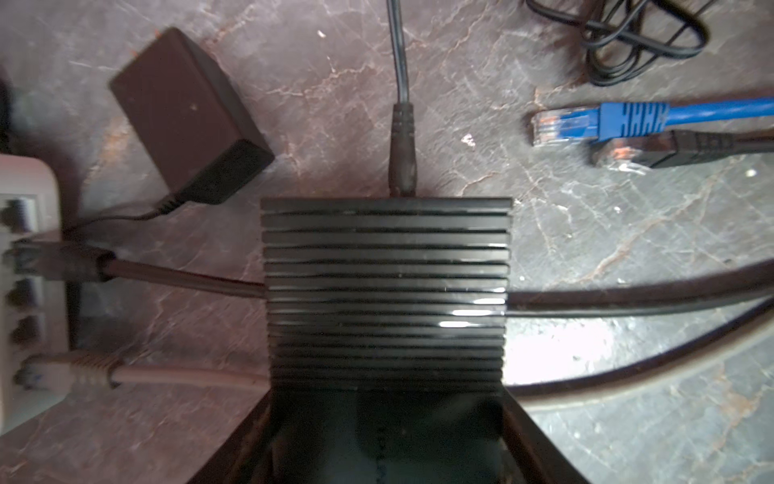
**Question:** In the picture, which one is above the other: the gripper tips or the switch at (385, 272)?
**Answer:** the switch at (385, 272)

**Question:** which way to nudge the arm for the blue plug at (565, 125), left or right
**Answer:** right

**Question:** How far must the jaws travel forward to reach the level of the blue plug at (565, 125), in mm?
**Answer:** roughly 54 mm

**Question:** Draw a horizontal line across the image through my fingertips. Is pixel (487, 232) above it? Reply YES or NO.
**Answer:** YES

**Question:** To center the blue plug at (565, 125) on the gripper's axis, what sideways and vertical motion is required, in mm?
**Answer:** right 74 mm, then up 77 mm

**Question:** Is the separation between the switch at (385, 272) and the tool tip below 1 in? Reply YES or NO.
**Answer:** NO

